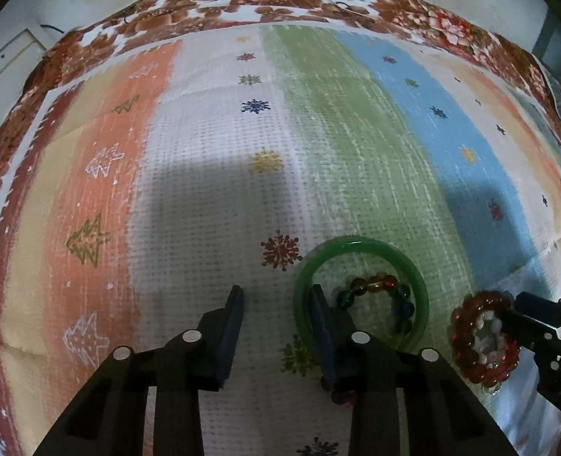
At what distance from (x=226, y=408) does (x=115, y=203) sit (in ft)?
0.477

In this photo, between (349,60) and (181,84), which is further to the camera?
(349,60)

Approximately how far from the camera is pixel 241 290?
113mm

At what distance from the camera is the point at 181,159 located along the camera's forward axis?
0.150 meters

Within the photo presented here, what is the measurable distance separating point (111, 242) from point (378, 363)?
6.13 inches

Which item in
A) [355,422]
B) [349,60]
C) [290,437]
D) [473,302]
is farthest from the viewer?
[349,60]

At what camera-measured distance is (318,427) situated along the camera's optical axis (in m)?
0.085

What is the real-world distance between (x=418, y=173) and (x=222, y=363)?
0.172 m

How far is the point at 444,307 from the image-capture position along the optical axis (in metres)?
0.112

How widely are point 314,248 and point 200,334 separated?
0.075m

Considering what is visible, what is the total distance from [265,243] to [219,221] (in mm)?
29

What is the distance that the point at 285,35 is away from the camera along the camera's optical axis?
25.1cm

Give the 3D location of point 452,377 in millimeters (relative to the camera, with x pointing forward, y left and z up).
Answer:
(49, -55, -47)

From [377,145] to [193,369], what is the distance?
7.00 inches

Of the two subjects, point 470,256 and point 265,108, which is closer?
point 470,256

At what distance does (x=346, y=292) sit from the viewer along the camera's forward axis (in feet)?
0.380

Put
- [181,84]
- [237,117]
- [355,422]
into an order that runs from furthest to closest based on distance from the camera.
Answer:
[181,84], [237,117], [355,422]

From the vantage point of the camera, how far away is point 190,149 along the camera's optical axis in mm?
154

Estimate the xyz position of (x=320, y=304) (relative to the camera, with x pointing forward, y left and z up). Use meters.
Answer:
(0.098, -0.017, -0.033)

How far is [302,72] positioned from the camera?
204 millimetres

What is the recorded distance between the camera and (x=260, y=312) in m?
0.112

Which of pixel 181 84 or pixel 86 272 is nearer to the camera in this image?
pixel 86 272

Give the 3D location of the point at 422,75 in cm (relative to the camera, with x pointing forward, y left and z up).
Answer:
(22.8, -19.2, 20.7)
